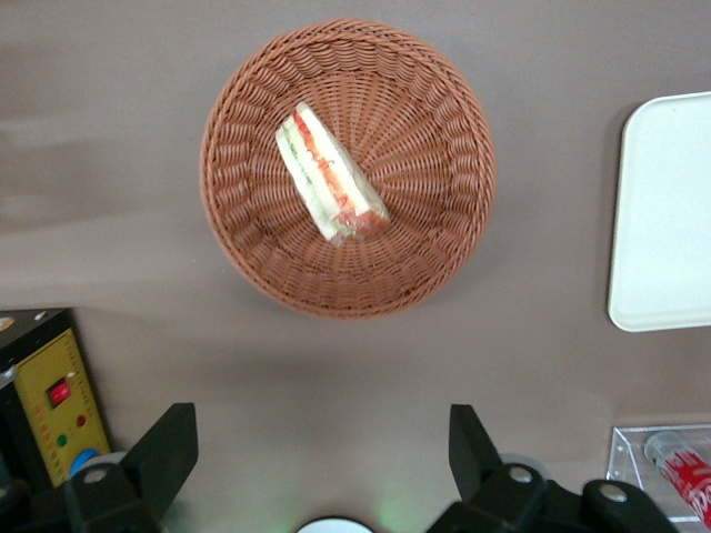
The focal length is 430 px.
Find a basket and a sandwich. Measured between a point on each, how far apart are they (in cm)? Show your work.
Basket: at (444, 245), depth ≈ 45.9 cm
Sandwich: at (330, 177), depth ≈ 37.8 cm
Gap in the image plane ≈ 12.9 cm
Depth gap = 45.9 - 37.8 = 8.1 cm
Distance = √(gap in the image plane² + depth gap²) = √(12.9² + 8.1²) = 15.2 cm
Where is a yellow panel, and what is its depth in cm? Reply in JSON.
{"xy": [61, 401], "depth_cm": 51.2}
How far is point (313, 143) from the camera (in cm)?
39.7
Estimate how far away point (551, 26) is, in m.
0.42
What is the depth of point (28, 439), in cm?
46.5
